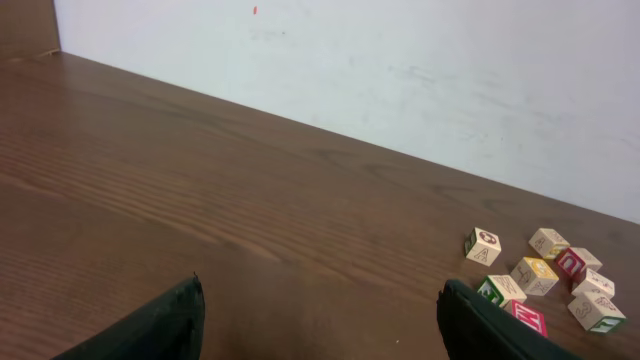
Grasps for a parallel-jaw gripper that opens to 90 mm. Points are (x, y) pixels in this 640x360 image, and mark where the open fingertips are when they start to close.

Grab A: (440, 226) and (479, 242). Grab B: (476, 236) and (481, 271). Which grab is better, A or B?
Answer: B

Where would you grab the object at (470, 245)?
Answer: [[457, 244], [498, 260]]

